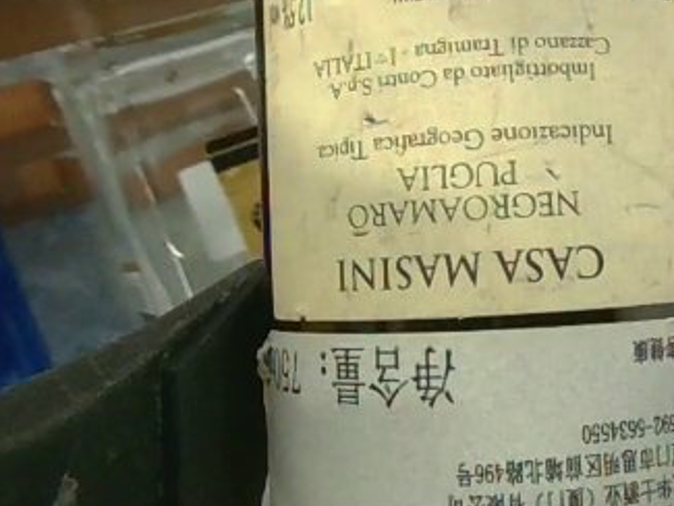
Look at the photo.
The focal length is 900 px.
How much distance separates the camera from the surface at (534, 23)?

about 0.101 m

Let me know the depth of the surface at (32, 251).

about 0.427 m

camera to the surface at (662, 283) distance pls

about 0.101 m

Estimate the real-world distance between the surface at (390, 247) and the surface at (123, 171).

about 0.170 m

How much further away from here is the surface at (54, 285) than the surface at (390, 247)?

about 0.323 m

The surface at (123, 171) vs the surface at (490, 40): is the first one farther from the camera? Reply YES or NO.

YES

